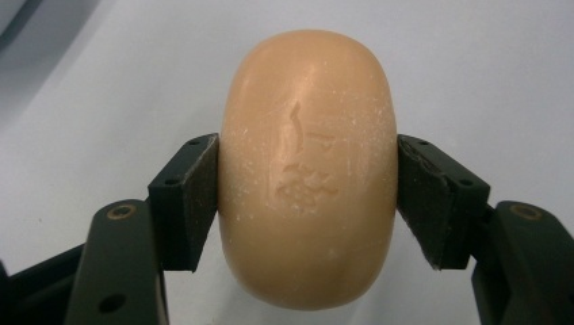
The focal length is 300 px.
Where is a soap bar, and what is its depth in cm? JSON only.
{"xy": [307, 176], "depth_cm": 8.3}
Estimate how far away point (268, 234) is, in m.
0.084
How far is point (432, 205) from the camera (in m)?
0.080
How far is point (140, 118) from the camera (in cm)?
16.1
